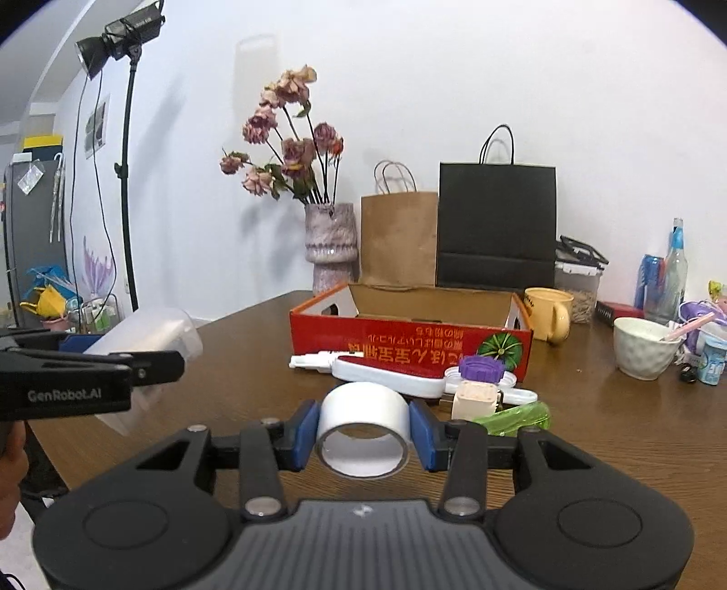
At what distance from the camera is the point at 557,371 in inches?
16.55

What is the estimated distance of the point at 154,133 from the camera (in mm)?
1106

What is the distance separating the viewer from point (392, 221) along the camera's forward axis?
2.558 ft

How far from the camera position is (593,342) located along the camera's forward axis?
51.9 cm

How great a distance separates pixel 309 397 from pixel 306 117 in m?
0.824

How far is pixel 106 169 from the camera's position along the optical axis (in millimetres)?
1339

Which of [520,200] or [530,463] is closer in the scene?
[530,463]

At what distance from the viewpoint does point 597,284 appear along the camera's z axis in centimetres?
58.3

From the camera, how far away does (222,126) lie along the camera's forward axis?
95.7cm

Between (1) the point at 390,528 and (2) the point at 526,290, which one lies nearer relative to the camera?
(1) the point at 390,528

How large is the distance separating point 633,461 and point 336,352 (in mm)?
391

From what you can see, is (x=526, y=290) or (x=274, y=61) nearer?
(x=526, y=290)

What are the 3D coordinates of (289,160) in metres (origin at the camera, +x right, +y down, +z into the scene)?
(-0.167, -0.368, 0.670)

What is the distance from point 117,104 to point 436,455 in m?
2.180

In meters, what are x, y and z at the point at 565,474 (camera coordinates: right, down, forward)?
(0.044, 0.033, 0.060)

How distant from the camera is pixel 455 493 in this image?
0.061m

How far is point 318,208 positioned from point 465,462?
0.776 m
